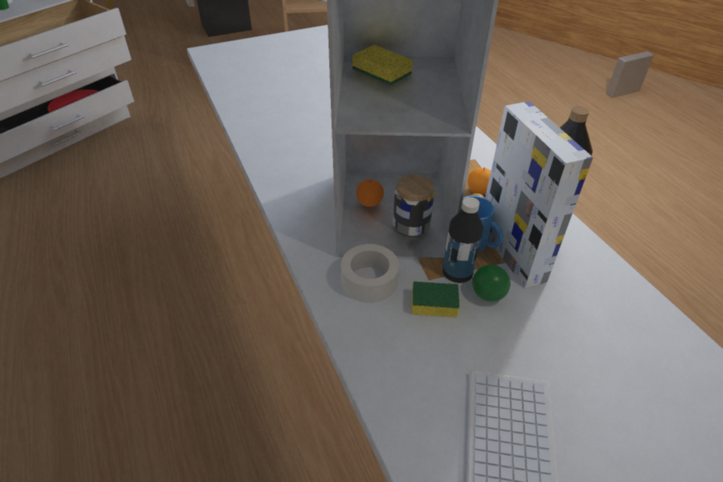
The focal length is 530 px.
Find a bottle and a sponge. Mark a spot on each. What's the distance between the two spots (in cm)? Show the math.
Bottle: pixel (463, 242), depth ≈ 99.2 cm
Sponge: pixel (382, 64), depth ≈ 102.3 cm
Difference in the image plane ≈ 37.3 cm
Depth difference = 102.3 - 99.2 = 3.1 cm
Total distance = √(difference in the image plane² + depth difference²) = √(37.3² + 3.1²) = 37.4 cm
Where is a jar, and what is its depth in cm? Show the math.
Pixel: (413, 205)
Edges: (411, 235), (415, 174)
Size in the image = √((415 - 411)² + (235 - 174)²) = 61 px
True size ≈ 12.9 cm
Distance = focal length × true size / size in the image = 530 × 12.9 / 61 = 112.1 cm
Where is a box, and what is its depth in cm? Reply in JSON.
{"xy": [533, 190], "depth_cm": 95.2}
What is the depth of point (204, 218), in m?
2.117
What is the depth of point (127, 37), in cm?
334.8
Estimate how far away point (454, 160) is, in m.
1.080
